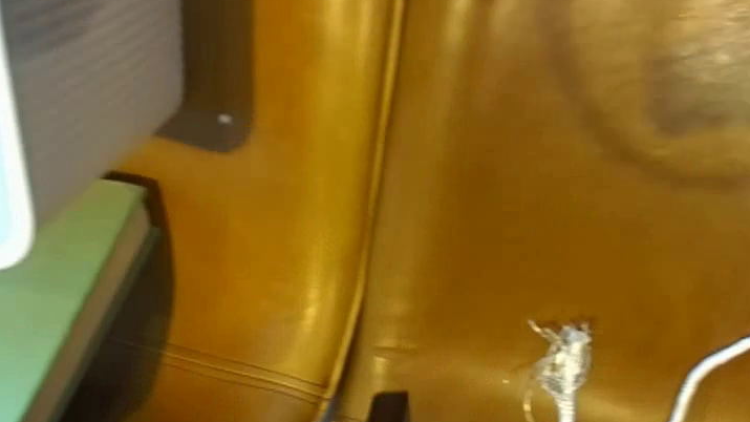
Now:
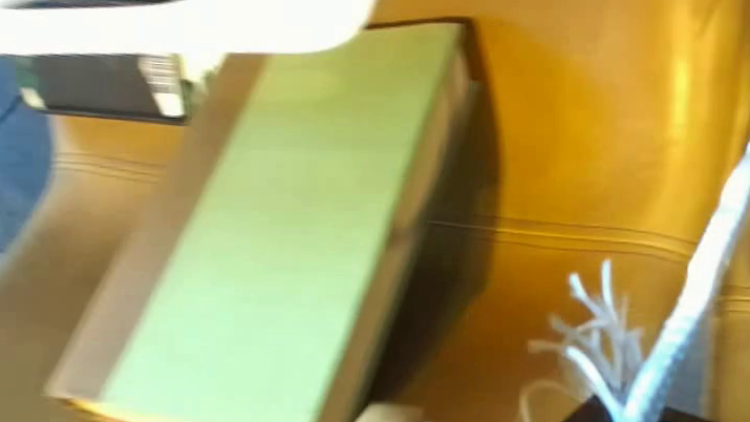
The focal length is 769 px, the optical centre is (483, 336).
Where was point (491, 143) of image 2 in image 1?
[164, 280]
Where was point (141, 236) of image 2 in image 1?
out of view
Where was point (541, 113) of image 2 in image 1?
[207, 265]
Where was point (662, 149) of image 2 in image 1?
[301, 309]
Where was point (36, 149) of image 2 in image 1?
out of view
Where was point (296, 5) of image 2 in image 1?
out of view
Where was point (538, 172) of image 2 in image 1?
[203, 310]
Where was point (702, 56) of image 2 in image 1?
[330, 248]
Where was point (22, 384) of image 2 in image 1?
out of view
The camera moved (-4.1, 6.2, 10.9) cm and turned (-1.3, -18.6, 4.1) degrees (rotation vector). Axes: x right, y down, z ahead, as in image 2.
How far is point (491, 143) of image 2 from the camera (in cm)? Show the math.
Match in image 1: (164, 280)
Lens distortion: small
With the camera's turn undone = (164, 280) rotated by (1.3, 18.6, -4.1) degrees = (426, 280)
Shift in y = 280 − 143 = 137 px
Pixels from centre = 280 − 336 = -56 px
Depth = (focal length × move down − pixels from centre × move ahead) / shift = (769 × 6.2 − (-56) × 10.9) / 137 = (4767.8 − (-610.4)) / 137 = 5378.2 / 137 = 39.3 cm
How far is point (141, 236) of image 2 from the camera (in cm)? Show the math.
Match in image 1: out of view, so can't triangulate
Depth by eye ≈ 36.6 cm
